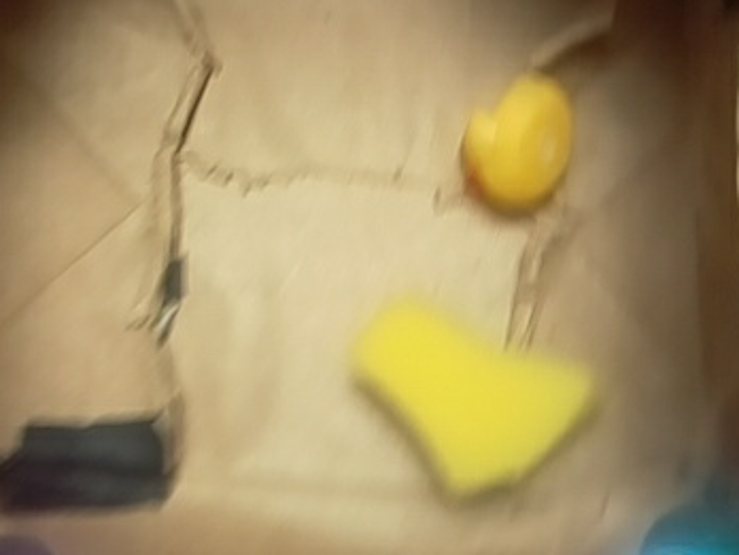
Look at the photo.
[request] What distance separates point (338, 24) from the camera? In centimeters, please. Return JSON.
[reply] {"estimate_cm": 23.5}
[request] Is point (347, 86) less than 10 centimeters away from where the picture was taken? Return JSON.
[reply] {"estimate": false}
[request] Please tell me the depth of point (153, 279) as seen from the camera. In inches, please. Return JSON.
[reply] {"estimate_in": 8.6}
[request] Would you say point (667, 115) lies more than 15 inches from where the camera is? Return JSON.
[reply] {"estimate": false}
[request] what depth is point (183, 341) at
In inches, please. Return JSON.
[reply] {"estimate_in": 8.5}
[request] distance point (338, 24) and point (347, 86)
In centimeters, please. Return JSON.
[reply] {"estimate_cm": 2.2}
